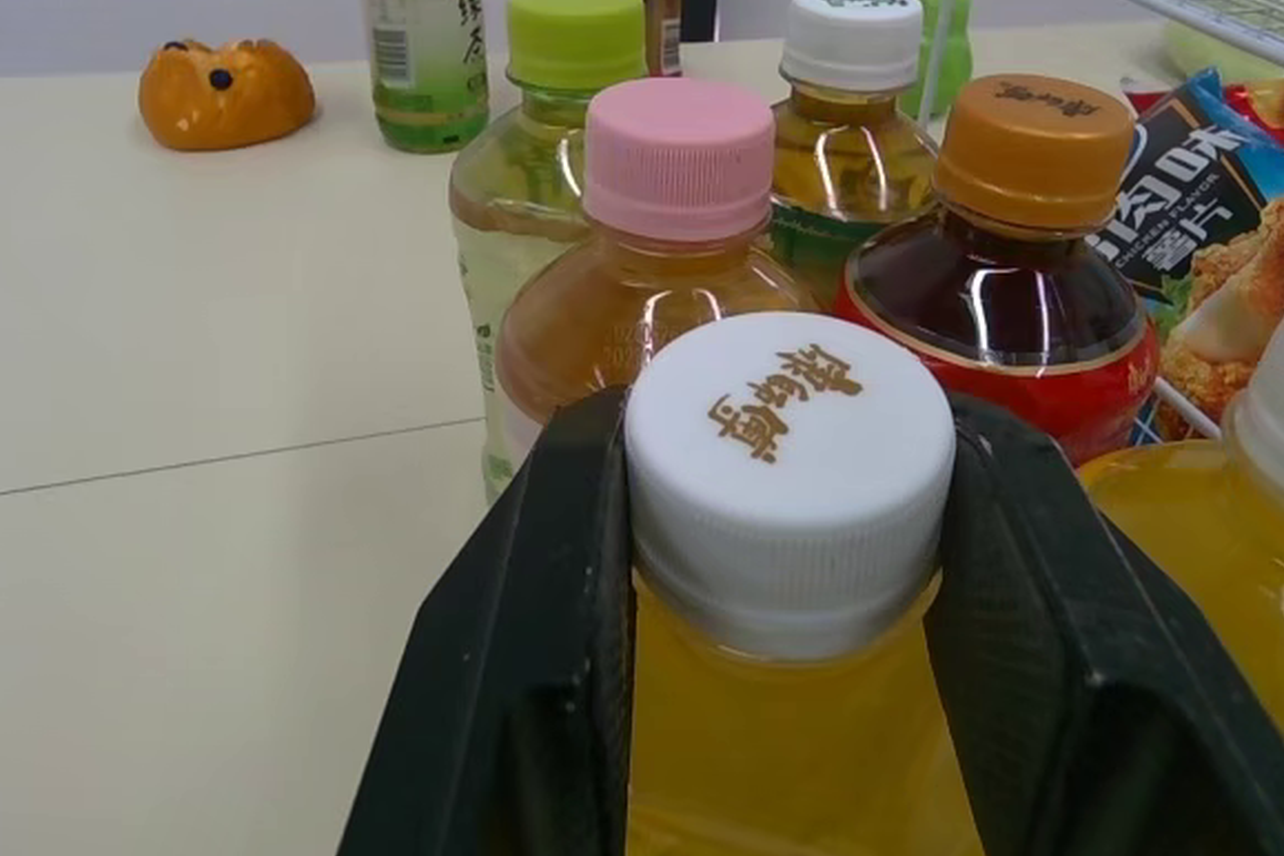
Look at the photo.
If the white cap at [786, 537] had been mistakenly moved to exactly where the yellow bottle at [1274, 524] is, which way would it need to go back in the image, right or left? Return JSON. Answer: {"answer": "left"}
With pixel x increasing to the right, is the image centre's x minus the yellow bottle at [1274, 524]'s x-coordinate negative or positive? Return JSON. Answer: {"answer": "negative"}
